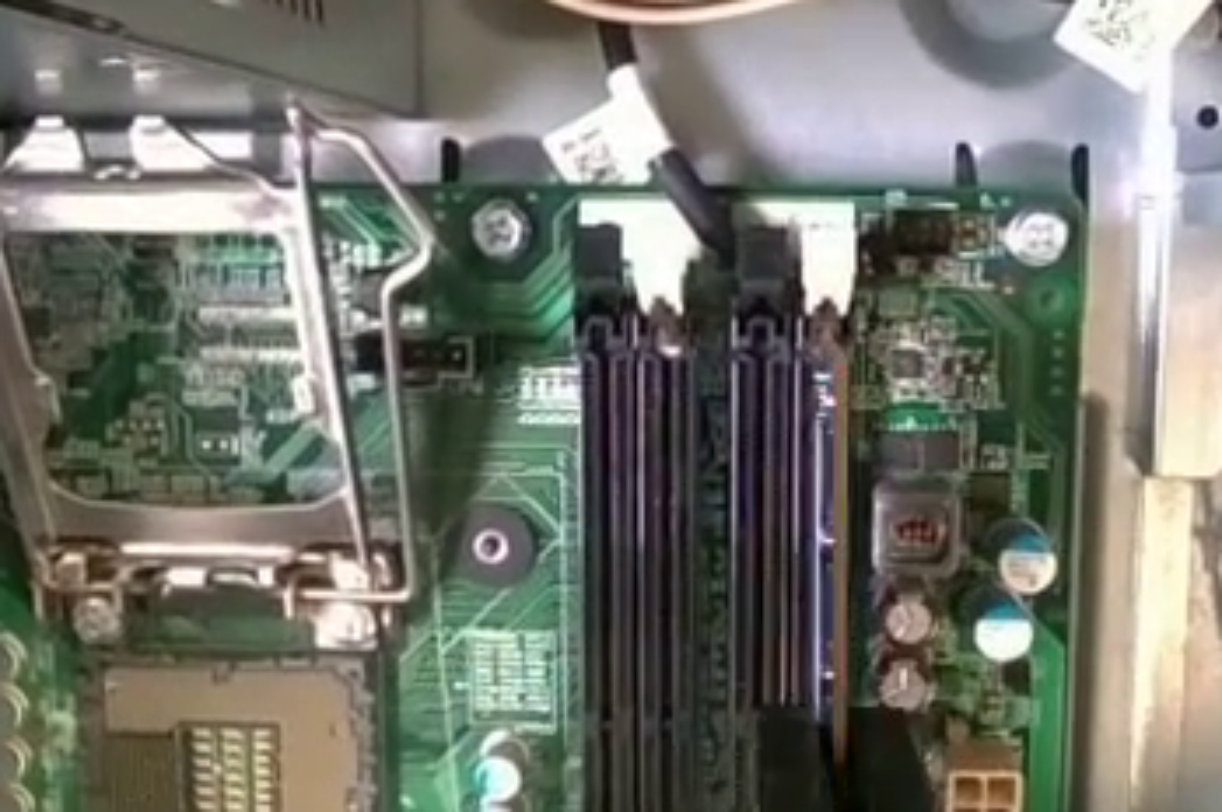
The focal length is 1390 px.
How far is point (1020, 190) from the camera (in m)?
0.185
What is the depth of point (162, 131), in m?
0.157
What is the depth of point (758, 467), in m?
0.182
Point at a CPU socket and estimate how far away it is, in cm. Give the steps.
Location: (225, 778)
Endpoints: (89, 798), (372, 798)
Size in the image = 372 - 89 = 283 px
True size ≈ 4.0 cm
Distance from the camera = focal length × true size / size in the image = 1390 × 4.0 / 283 = 19.6 cm
